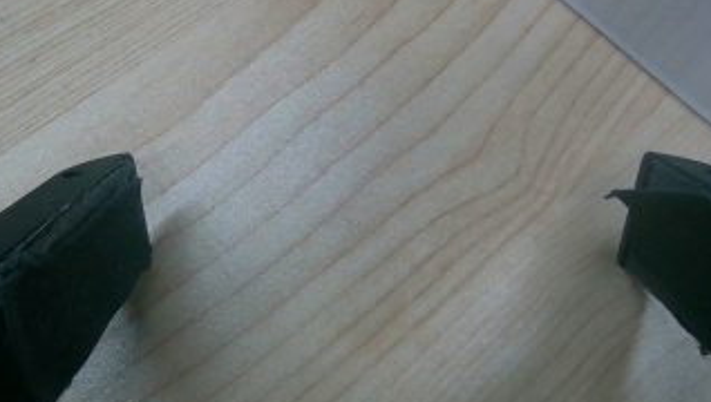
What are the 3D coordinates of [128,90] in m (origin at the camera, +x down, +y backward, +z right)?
(-0.025, -0.108, -0.051)

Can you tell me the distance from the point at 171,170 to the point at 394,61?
5.6 cm

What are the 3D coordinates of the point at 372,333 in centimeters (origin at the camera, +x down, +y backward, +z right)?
(2.5, -9.1, 0.3)

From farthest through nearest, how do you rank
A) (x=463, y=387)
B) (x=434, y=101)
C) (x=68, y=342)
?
(x=434, y=101)
(x=463, y=387)
(x=68, y=342)

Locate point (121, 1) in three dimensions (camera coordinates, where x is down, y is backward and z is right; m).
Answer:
(-0.049, -0.117, -0.058)

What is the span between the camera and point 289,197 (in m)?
0.100

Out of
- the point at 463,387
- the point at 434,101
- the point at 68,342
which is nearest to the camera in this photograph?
the point at 68,342

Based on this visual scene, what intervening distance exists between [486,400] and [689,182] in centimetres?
4.9

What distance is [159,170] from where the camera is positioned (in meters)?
0.102

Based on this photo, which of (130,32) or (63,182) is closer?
(63,182)

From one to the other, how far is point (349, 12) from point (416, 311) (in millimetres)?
72

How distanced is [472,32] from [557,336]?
7.0 centimetres

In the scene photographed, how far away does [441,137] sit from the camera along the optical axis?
0.105 meters

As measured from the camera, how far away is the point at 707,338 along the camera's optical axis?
0.237 ft

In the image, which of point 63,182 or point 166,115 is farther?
point 166,115

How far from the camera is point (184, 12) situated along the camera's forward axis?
0.380ft

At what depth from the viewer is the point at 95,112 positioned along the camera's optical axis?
106 millimetres

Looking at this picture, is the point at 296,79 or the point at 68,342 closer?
the point at 68,342

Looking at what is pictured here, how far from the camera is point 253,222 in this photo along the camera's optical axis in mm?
98

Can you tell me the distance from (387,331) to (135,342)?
0.154 ft

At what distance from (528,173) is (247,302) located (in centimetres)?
6.3

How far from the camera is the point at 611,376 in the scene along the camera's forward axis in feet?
0.293

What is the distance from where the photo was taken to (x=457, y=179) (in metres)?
0.102
